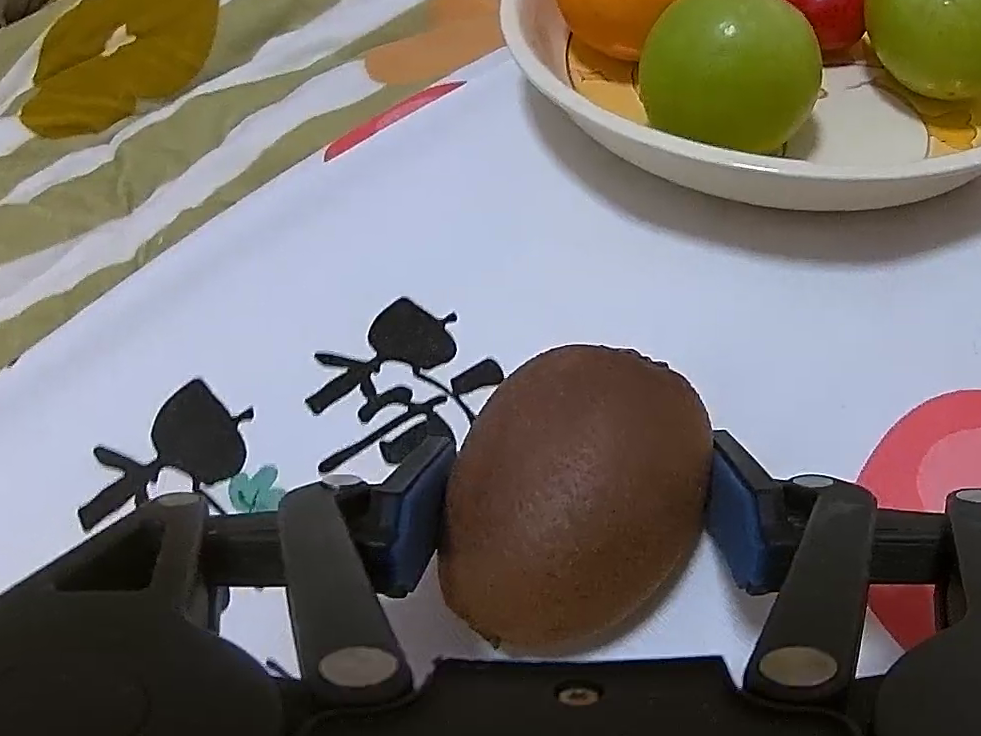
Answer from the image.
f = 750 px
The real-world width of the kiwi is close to 46 mm.
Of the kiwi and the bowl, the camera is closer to the kiwi.
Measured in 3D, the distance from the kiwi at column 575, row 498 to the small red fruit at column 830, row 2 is 193 mm.
